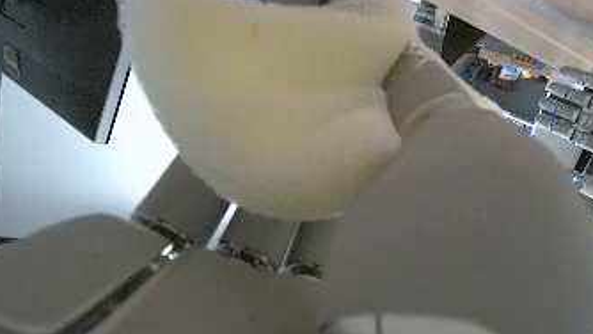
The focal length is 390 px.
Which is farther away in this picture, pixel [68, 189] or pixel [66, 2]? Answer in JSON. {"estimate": "pixel [68, 189]"}
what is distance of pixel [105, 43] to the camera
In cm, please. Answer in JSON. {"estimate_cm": 84.2}
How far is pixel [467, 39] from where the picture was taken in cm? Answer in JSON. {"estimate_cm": 84.1}
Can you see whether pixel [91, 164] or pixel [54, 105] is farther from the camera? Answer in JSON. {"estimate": "pixel [91, 164]"}
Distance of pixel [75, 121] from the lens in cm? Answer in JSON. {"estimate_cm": 89.7}
